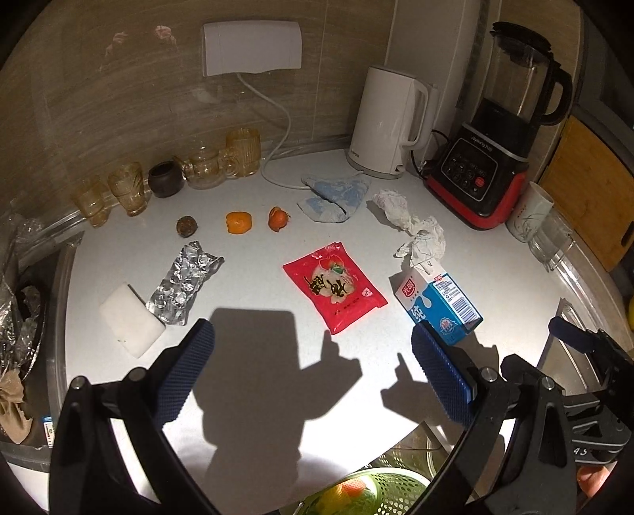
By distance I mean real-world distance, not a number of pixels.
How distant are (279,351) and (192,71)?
1.637 feet

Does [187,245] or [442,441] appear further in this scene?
[187,245]

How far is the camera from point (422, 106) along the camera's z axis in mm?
376

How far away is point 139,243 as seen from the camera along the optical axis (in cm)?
34.1

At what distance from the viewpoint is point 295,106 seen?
0.49m

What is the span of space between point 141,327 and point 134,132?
1.231 ft

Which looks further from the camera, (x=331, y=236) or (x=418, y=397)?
(x=331, y=236)

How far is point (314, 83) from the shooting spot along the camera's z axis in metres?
0.47

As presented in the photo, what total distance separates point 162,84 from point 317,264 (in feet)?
1.45

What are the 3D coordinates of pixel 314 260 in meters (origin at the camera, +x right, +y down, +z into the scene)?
(0.003, 0.004, 0.346)

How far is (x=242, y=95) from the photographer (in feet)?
1.35

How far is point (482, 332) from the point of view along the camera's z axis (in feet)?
0.94

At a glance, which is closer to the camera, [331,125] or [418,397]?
[418,397]

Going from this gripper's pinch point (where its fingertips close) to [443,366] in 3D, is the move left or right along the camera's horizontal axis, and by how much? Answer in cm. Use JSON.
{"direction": "right", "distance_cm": 5.0}

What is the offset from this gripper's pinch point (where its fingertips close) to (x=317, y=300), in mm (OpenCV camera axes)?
(6, 19, 172)

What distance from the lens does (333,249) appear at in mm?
354

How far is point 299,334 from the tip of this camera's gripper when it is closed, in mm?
155

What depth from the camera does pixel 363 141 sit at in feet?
1.64

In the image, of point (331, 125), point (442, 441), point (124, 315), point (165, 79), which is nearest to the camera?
point (442, 441)

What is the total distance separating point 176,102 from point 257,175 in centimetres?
24.3

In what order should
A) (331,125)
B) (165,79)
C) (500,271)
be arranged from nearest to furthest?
(165,79), (500,271), (331,125)

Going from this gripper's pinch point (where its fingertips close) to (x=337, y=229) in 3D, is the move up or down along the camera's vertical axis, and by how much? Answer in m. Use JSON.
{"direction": "up", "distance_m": 0.081}

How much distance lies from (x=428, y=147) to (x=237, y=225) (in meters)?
0.49

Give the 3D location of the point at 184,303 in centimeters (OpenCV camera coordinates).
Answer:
(-16.7, 6.0, 28.2)

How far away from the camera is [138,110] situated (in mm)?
311

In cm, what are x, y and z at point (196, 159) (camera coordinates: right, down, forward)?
(-23.0, -19.4, 41.5)

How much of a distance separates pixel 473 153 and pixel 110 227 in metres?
0.76
